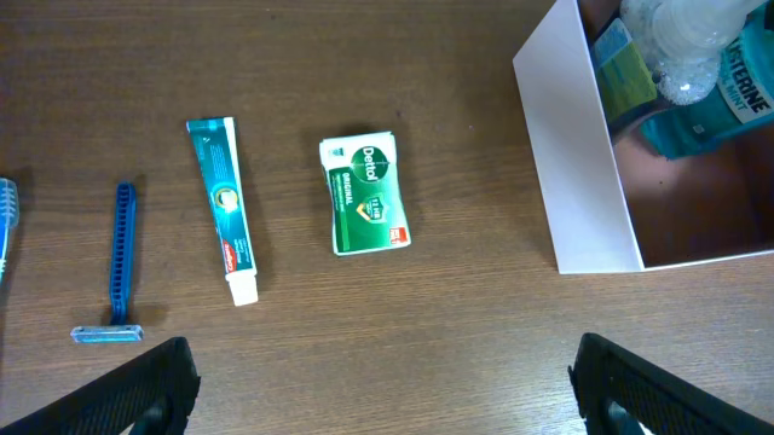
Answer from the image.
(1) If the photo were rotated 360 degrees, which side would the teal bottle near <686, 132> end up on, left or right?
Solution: right
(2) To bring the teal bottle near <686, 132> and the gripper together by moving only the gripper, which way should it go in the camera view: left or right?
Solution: right
